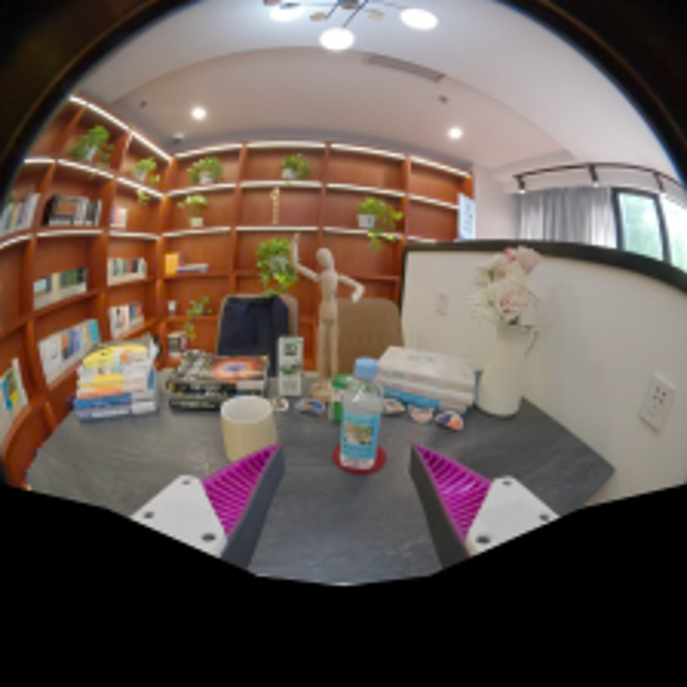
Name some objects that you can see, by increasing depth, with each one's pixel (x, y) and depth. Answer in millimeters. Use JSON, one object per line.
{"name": "clear plastic water bottle", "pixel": [363, 400], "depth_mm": 340}
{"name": "cream mug", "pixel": [246, 421], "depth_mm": 403}
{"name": "white vase", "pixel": [501, 384], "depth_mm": 515}
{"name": "white green box", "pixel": [289, 348], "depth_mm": 565}
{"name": "wooden mannequin figure", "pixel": [326, 351], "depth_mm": 588}
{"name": "book", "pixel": [400, 366], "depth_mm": 599}
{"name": "dark jacket", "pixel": [249, 326], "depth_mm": 1131}
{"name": "beige chair", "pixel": [369, 326], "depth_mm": 1250}
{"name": "green potted plant", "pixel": [203, 170], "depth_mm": 1871}
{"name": "green potted plant", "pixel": [194, 203], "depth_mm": 1980}
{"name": "green potted plant", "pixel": [295, 167], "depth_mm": 2025}
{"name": "green potted plant", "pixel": [274, 256], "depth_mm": 2249}
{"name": "green potted plant", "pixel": [375, 216], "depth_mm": 2296}
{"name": "green potted plant", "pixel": [200, 305], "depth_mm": 2357}

